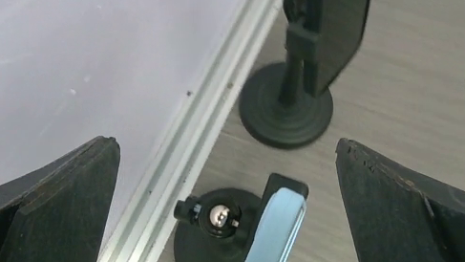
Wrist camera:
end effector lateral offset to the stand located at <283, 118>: right by 60 millimeters
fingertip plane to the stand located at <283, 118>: 183 millimeters
